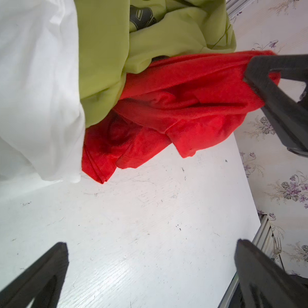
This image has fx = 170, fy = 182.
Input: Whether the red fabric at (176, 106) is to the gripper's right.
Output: Yes
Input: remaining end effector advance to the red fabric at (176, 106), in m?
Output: Approximately 0.087 m
